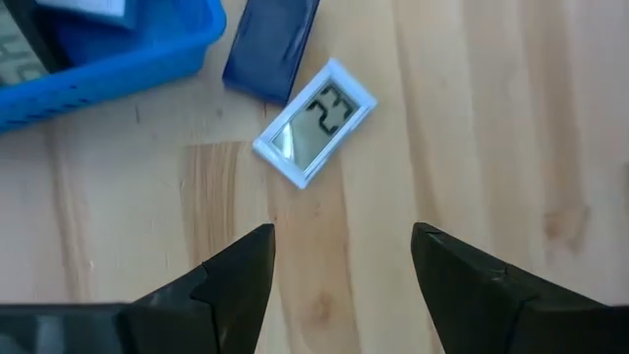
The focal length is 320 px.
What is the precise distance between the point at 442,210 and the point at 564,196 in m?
0.09

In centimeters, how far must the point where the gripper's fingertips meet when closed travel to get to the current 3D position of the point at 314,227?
7.1

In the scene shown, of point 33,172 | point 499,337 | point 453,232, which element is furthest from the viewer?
point 453,232

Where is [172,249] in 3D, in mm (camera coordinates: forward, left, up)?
(163, 75, -36)

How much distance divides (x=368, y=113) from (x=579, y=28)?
0.17 metres

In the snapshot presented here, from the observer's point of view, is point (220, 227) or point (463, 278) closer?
point (463, 278)

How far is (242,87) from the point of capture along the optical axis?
157 millimetres

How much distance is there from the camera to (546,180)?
0.21m

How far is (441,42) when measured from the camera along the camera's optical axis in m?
0.20

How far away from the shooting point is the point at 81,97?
0.13 m

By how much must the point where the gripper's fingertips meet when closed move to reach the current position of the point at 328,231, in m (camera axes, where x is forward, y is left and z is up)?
(0.071, 0.004, -0.010)

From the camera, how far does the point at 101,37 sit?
153 mm

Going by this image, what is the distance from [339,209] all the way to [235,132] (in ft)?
0.23

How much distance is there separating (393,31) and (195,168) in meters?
0.14

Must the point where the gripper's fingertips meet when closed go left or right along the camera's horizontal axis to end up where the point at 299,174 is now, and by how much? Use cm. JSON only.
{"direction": "left", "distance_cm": 1.9}

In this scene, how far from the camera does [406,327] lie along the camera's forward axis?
19.1 cm

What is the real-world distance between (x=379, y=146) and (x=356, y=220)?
46 millimetres

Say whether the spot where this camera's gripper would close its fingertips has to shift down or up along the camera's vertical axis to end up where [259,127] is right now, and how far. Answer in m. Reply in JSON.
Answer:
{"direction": "up", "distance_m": 0.048}

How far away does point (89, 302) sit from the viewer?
0.509ft

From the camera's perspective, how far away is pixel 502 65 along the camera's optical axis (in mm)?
205

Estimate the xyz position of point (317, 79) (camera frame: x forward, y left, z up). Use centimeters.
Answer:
(16.5, 0.0, 5.2)

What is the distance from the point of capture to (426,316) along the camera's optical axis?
194mm

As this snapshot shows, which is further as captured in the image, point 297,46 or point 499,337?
point 297,46

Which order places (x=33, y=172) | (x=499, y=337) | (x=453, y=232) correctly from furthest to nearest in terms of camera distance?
(x=453, y=232) → (x=33, y=172) → (x=499, y=337)

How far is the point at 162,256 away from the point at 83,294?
40 mm

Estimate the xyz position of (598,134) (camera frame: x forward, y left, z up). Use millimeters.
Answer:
(221, -197, 32)

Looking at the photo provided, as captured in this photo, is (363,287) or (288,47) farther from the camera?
(363,287)
